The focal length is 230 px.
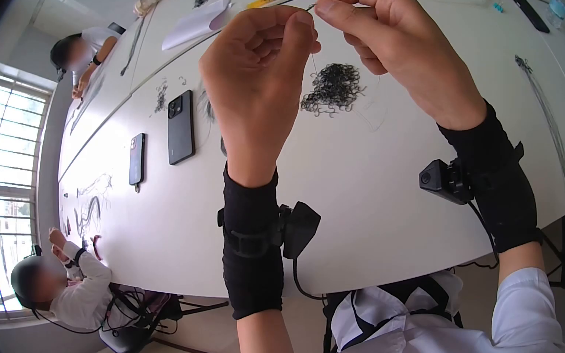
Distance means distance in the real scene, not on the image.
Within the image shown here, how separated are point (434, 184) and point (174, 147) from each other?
47.5cm

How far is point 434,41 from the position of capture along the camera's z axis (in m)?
0.098

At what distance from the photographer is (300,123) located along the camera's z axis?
1.167 feet

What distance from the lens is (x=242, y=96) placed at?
13.7 cm

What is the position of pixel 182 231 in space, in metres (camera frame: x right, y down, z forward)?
(-0.220, 0.117, 0.444)

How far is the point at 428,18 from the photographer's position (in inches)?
4.00

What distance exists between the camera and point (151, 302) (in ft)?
2.552

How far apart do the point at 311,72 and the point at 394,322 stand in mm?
482

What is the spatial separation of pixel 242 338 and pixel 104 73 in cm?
124.1

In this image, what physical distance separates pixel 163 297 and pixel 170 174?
2.379 feet

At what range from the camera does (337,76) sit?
34.4 centimetres

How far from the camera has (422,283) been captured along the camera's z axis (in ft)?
1.234

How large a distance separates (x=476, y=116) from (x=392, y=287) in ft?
1.348

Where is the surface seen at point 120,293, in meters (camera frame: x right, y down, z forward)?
(-0.715, 0.485, 0.689)

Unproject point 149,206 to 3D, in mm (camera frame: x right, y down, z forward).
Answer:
(-329, 69, 480)

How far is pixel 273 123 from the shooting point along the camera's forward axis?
0.147m

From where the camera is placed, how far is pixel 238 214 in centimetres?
20.3

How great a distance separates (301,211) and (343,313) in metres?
0.365
